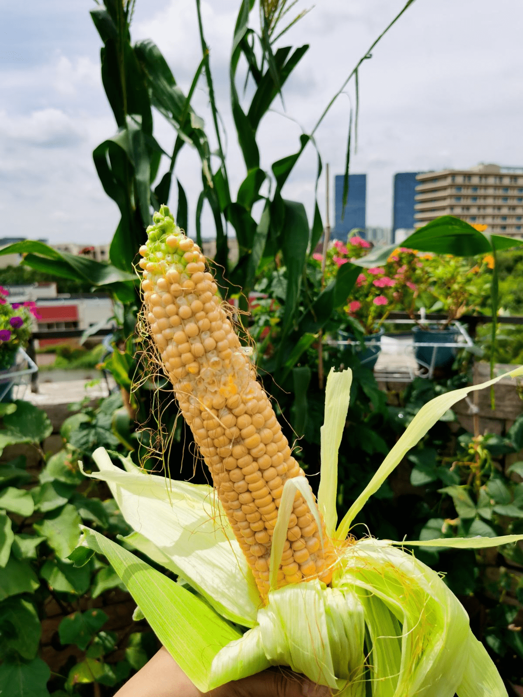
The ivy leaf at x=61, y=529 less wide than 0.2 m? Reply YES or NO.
YES
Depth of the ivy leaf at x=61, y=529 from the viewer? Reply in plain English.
Approximately 1.093 m.
